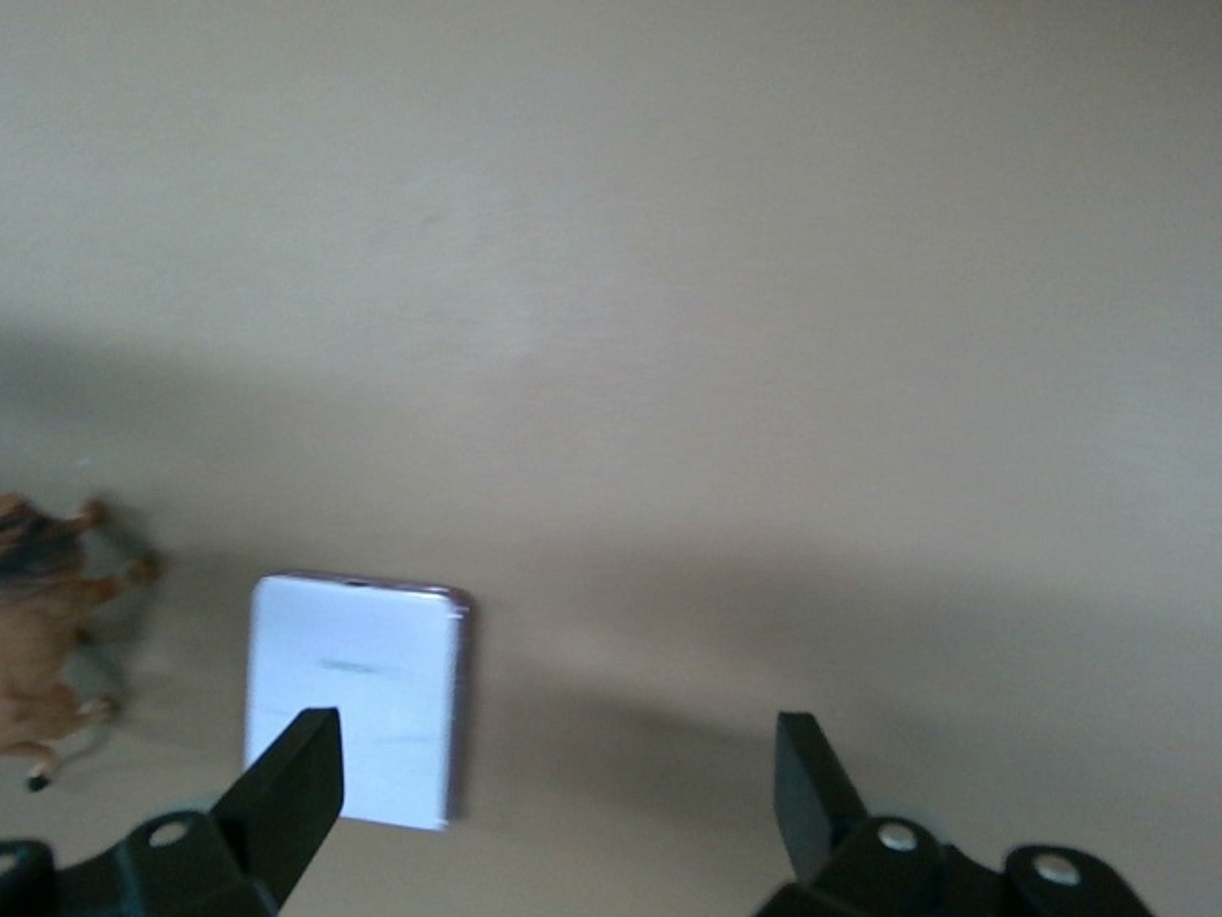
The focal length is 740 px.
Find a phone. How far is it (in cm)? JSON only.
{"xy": [367, 648], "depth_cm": 25.5}
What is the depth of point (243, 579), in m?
0.27
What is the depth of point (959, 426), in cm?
25.4
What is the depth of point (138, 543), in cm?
27.6
